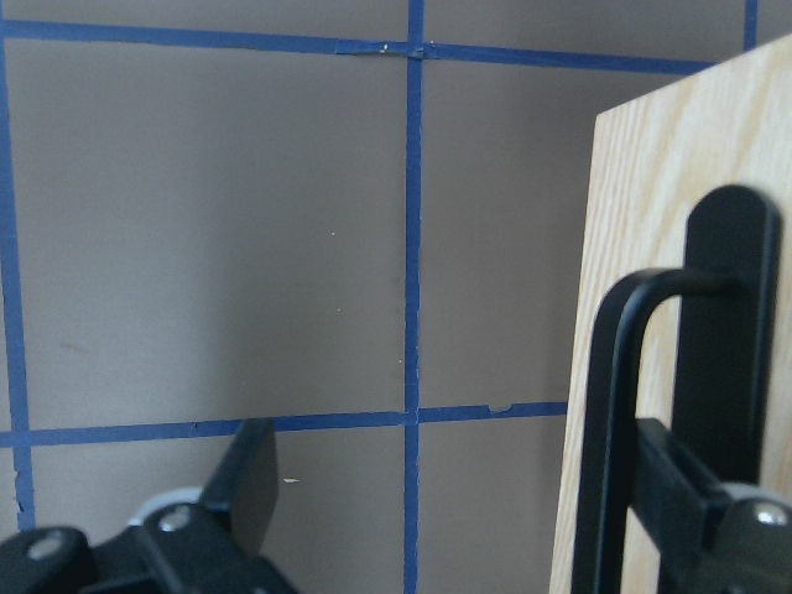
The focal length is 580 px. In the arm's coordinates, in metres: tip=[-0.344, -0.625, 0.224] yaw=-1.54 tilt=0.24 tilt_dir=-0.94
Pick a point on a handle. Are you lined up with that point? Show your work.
Handle: pixel (619, 407)
Where the gripper would land: (364, 331)
Offset right in the picture ≈ 0.033 m
Offset up in the picture ≈ 0.014 m, ignoring height (the point only appears below the landing spot because of the viewpoint)
Picture right, in the arm's axes = (cos(yaw), sin(yaw)) = (cos(-1.54), sin(-1.54)) = (0.031, -1.000)
Picture up, in the arm's axes = (-sin(yaw), cos(yaw)) = (1.000, 0.031)
Move = offset right × picture right + offset up × picture up = 0.033 × (0.031, -1.000) + 0.014 × (1.000, 0.031) = (0.015, -0.033) m
Goal = tip + move = (-0.344, -0.625) + (0.015, -0.033) = (-0.329, -0.658) m
Distance to move = √(0.015² + (-0.033)²) = 0.036 m
Lined up (within 0.02 m)? 0.036 ≥ 0.02, so no
